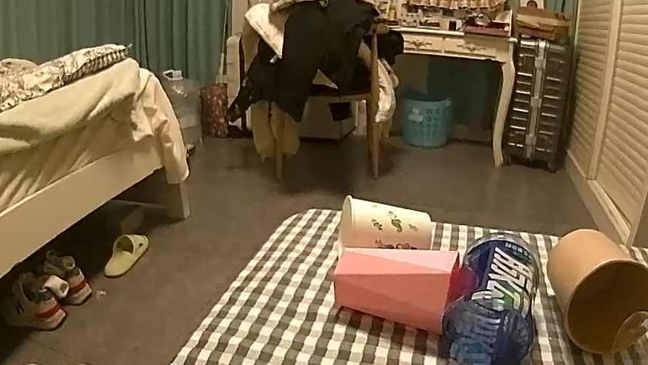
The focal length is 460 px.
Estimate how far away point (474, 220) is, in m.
1.84
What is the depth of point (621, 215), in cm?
164.4
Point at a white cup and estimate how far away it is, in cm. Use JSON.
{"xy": [369, 225], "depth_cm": 42.1}
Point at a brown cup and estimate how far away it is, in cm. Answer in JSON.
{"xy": [604, 296], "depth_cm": 37.6}
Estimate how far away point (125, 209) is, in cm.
160.2
